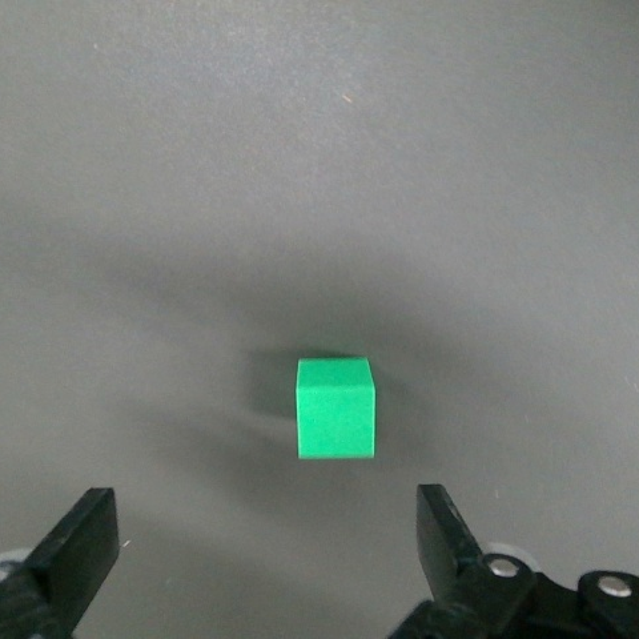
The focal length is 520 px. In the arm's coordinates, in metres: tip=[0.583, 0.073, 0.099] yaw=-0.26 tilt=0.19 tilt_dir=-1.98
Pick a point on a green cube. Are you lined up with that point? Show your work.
Green cube: at (337, 402)
Where the gripper would land: (286, 392)
Offset right in the picture ≈ 0.025 m
Offset up in the picture ≈ 0.010 m
Picture right, in the arm's axes = (cos(yaw), sin(yaw)) = (cos(-0.26), sin(-0.26)) = (0.966, -0.257)
Picture up, in the arm's axes = (-sin(yaw), cos(yaw)) = (0.257, 0.966)
Move = offset right × picture right + offset up × picture up = 0.025 × (0.966, -0.257) + 0.010 × (0.257, 0.966) = (0.027, 0.003) m
Goal = tip + move = (0.583, 0.073) + (0.027, 0.003) = (0.610, 0.076) m
Distance to move = √(0.027² + 0.003²) = 0.027 m
Lined up (within 0.02 m)? 0.027 ≥ 0.02, so no
